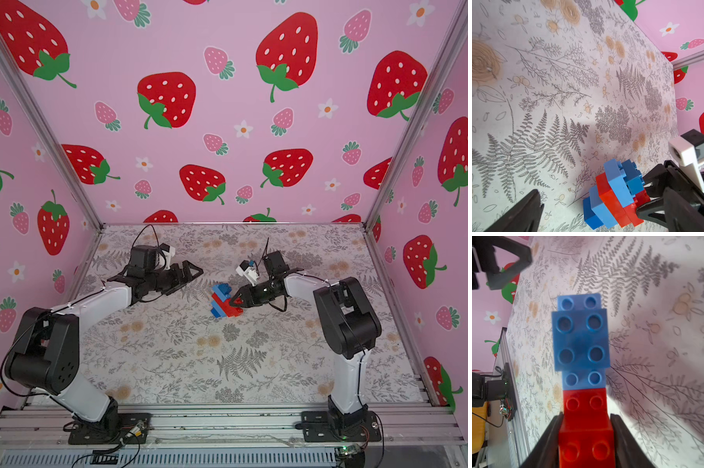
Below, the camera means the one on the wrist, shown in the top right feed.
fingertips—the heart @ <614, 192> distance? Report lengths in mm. 92
